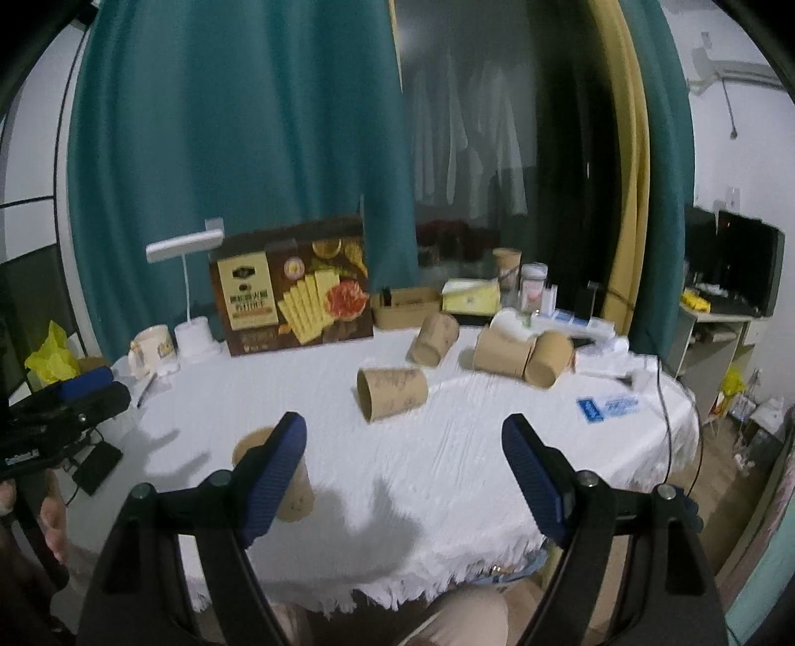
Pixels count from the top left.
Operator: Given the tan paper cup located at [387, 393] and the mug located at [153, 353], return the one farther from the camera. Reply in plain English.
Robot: The mug lies farther out.
